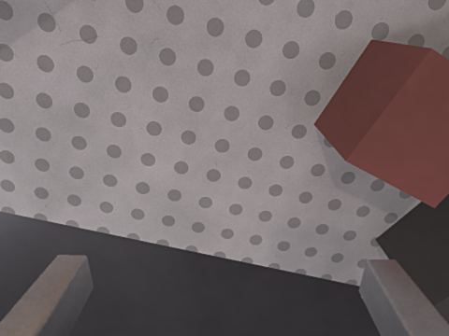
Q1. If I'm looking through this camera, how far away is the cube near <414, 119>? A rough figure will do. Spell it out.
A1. Twelve centimetres

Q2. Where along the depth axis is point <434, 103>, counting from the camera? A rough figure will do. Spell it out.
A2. Twelve centimetres

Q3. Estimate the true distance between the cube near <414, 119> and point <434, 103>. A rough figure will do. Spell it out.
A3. One centimetre

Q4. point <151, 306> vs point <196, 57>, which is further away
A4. Point <151, 306>

